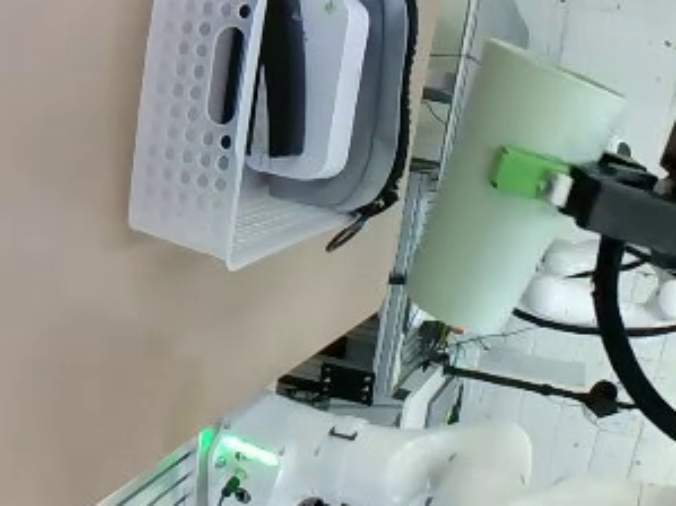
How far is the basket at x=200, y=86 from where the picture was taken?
18in
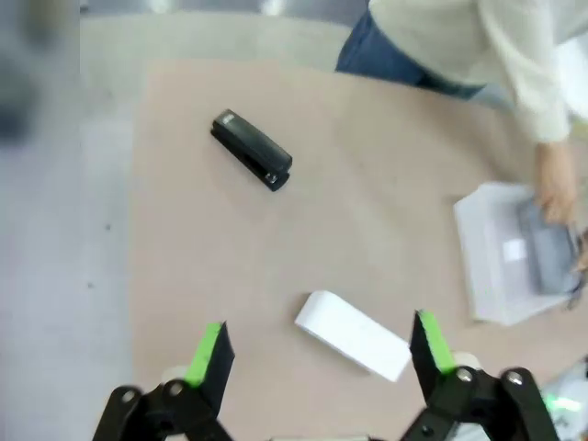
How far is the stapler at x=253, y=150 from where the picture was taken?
15in
